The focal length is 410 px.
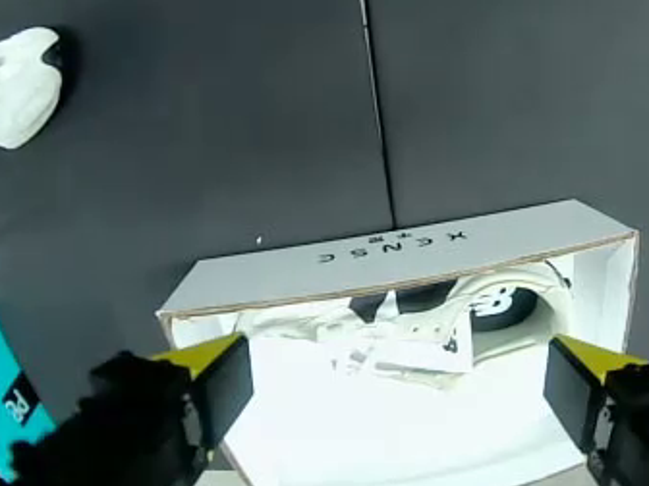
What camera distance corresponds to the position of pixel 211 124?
13.35 inches

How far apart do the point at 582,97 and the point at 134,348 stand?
1.794 feet

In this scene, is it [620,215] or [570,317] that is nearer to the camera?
[570,317]

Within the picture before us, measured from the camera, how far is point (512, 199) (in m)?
0.346

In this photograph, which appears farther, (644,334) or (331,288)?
(644,334)

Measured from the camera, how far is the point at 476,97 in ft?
1.039

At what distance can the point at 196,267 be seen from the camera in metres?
0.365

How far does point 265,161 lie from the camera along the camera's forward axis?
348mm

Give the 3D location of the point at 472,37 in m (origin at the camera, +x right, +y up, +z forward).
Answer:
(0.122, 0.175, 0.298)

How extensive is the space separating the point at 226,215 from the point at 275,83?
0.410 ft

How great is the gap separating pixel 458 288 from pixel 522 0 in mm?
258

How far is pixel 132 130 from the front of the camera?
34.5 cm

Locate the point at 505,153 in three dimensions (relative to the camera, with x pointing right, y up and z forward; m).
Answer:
(0.160, 0.079, 0.332)

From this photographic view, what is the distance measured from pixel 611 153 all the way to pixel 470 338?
241mm

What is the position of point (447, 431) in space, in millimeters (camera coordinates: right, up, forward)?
(132, -222, 422)

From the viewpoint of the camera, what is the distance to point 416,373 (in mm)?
299

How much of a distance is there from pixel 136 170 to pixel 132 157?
0.53 inches

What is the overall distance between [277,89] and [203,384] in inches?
11.41

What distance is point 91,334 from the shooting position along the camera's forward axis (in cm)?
43.3

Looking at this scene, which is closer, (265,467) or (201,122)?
(201,122)

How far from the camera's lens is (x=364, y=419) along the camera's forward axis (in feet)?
1.411
